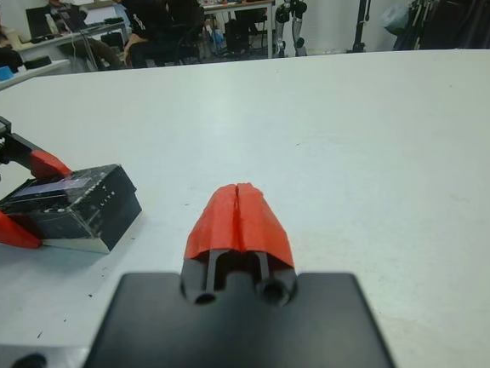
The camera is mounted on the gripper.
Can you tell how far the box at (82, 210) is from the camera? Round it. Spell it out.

sixteen centimetres

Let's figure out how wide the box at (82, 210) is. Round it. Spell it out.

five centimetres

